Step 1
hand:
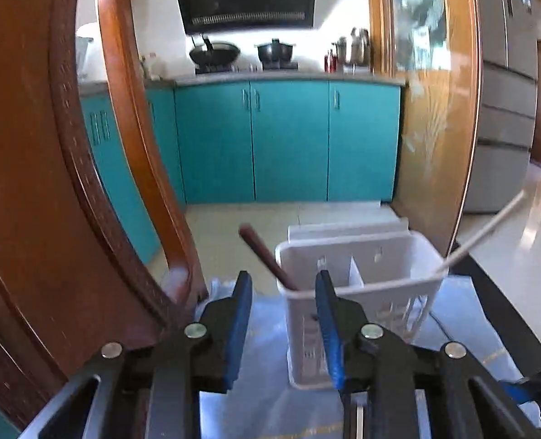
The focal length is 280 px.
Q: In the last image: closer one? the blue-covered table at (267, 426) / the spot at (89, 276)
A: spot at (89, 276)
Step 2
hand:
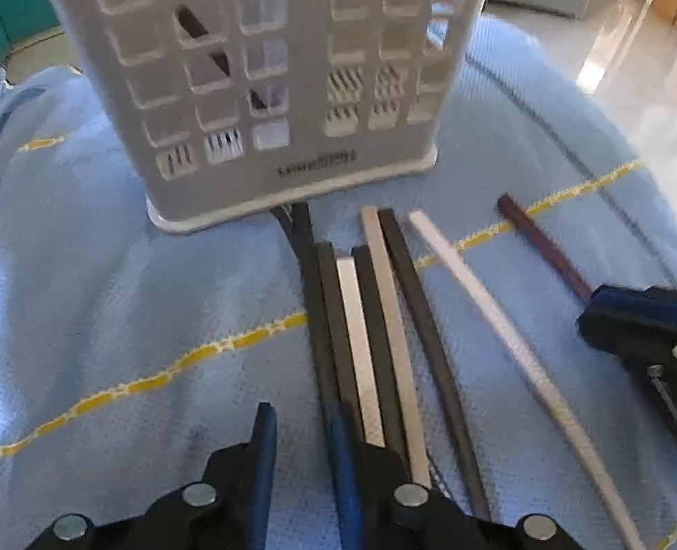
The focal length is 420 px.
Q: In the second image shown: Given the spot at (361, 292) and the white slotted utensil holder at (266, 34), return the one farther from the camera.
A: spot at (361, 292)
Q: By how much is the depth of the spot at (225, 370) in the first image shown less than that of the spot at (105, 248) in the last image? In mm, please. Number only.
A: 85
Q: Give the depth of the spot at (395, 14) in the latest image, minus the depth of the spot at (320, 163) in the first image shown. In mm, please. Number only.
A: -1419
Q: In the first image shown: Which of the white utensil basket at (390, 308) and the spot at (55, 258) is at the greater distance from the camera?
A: white utensil basket at (390, 308)
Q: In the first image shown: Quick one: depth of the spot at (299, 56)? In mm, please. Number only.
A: 1690
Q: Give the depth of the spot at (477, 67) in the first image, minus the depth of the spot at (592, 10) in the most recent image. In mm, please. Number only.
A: -1008
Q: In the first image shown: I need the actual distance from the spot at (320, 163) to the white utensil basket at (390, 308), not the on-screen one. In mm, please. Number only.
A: 1392
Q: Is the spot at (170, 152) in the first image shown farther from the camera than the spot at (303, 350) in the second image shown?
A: yep
